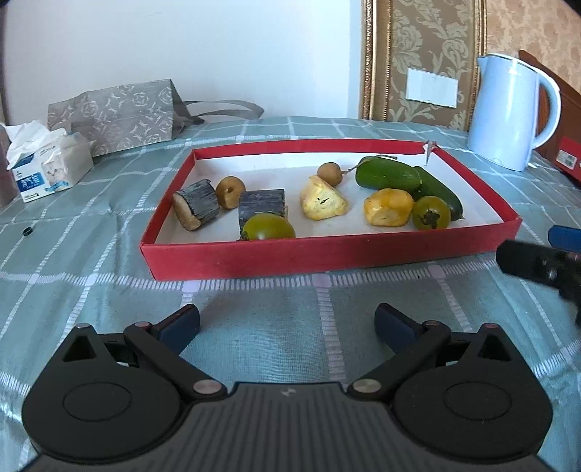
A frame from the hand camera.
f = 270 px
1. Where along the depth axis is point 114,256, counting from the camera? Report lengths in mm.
197 mm
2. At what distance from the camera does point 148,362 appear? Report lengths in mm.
70 mm
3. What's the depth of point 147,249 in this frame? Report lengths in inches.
6 in
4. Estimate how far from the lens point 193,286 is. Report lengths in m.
0.18 m
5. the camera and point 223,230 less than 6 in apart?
No
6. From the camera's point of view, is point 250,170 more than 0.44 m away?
No
